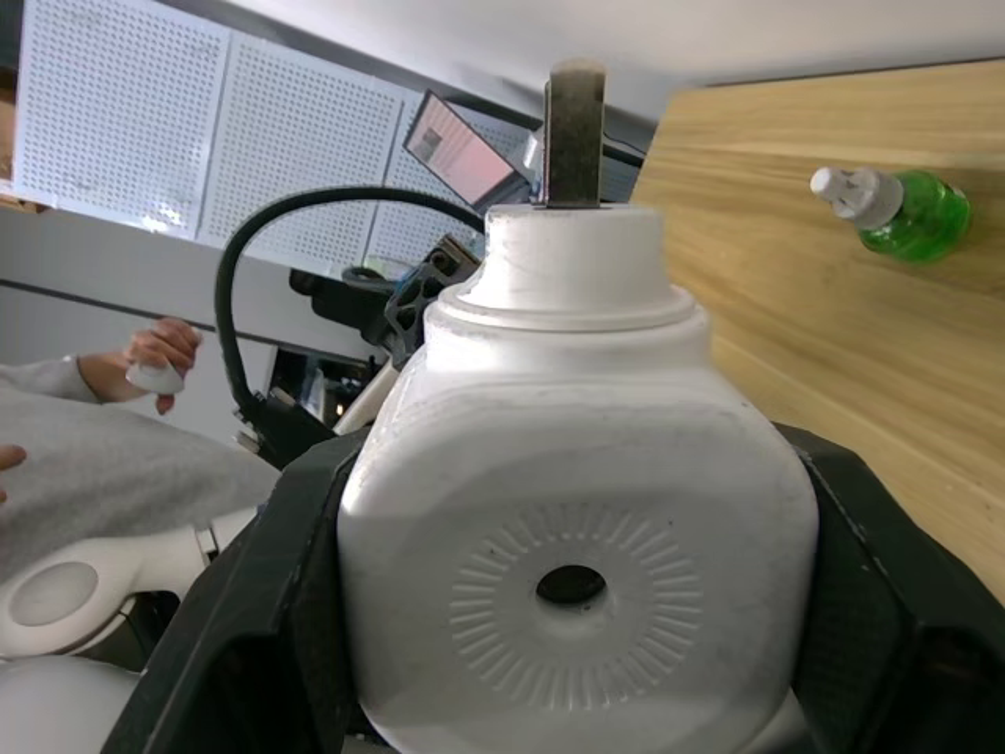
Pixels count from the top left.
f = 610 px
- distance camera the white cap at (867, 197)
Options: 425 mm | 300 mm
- 300 mm
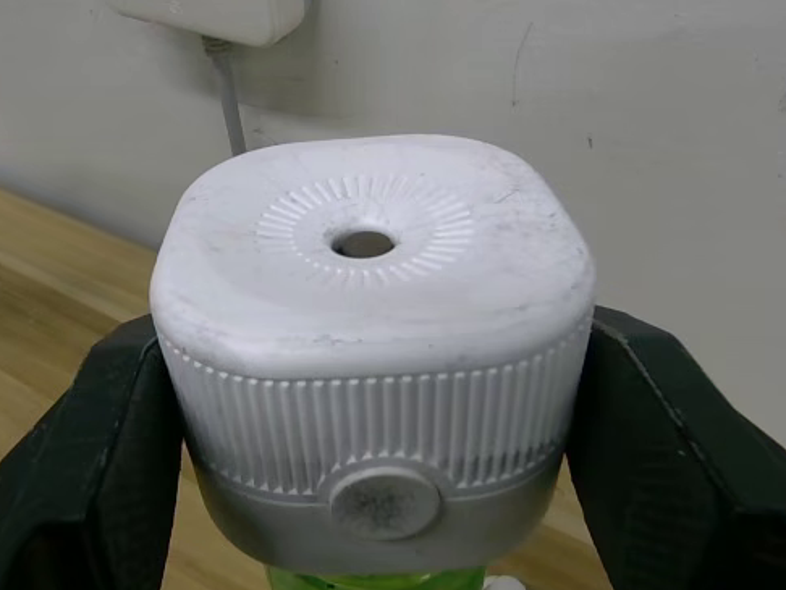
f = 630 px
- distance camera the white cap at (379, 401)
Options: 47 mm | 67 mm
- 67 mm
